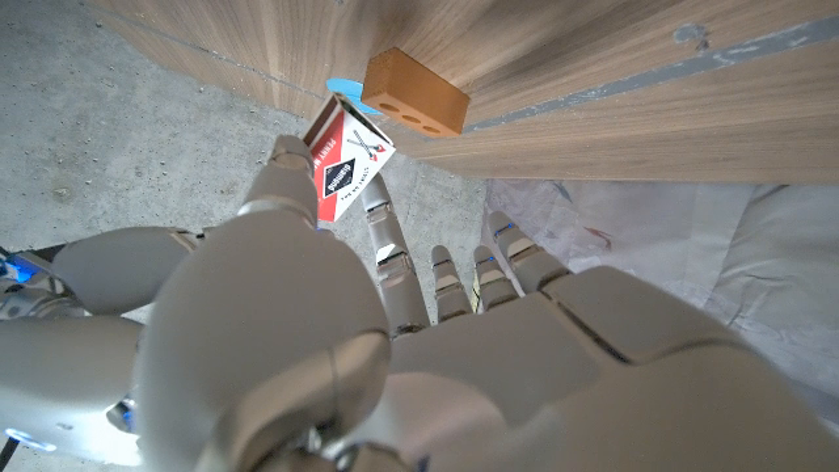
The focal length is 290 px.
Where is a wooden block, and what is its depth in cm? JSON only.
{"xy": [407, 92], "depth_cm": 27.0}
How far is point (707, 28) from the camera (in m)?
0.151
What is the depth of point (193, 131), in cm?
59.7
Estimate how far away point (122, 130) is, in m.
0.556
